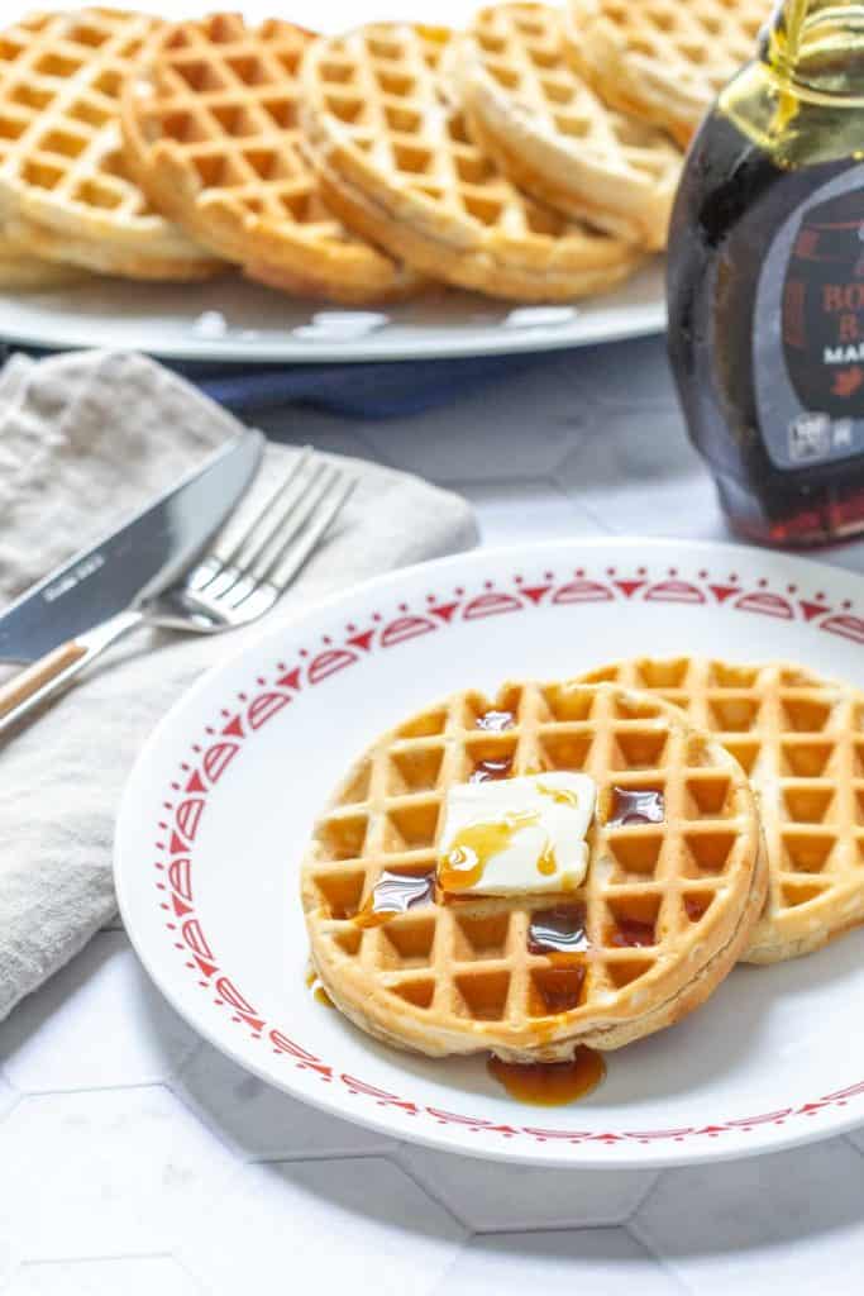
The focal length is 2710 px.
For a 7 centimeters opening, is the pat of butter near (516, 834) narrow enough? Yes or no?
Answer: yes
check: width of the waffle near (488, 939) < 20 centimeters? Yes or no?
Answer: yes
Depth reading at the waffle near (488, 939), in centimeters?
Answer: 58.5 centimeters
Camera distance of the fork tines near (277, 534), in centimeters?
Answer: 74.7 centimeters
